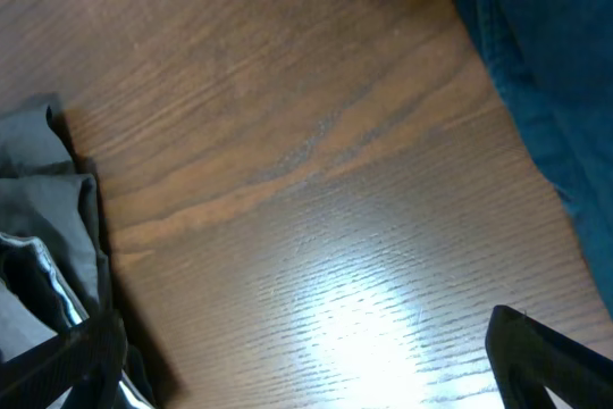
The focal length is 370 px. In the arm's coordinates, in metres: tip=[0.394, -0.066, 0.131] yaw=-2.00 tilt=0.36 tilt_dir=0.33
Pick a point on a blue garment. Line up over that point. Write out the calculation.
Blue garment: at (574, 55)
Spot straight below the gripper: (361, 222)
Error right in the picture: about 0.098 m
Error up in the picture: about 0.090 m
Picture right, in the arm's axes = (cos(yaw), sin(yaw)) = (cos(-2.00), sin(-2.00)) = (-0.416, -0.909)
Picture up, in the arm's axes = (-sin(yaw), cos(yaw)) = (0.909, -0.416)
Move = error right * picture right + error up * picture up = 0.098 * (-0.416, -0.909) + 0.090 * (0.909, -0.416) = (0.041, -0.127) m
Goal = tip + move = (0.394, -0.066) + (0.041, -0.127) = (0.435, -0.193) m
Length of the move = sqrt(0.041^2 + (-0.127)^2) = 0.133 m
Already lined up (within 0.02 m)? 0.133 >= 0.02, so no
